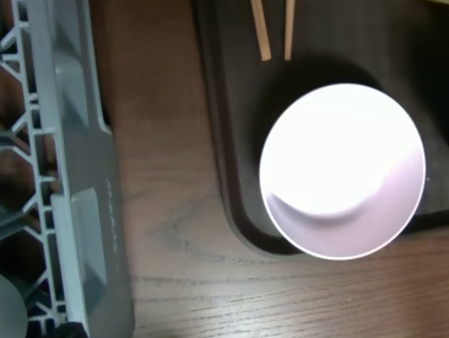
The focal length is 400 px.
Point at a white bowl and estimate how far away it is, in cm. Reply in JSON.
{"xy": [342, 164], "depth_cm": 31.3}
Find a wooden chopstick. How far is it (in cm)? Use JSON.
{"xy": [255, 15], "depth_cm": 29.0}
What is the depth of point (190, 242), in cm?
30.5
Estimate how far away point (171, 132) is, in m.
0.291
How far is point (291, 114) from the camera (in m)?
0.267
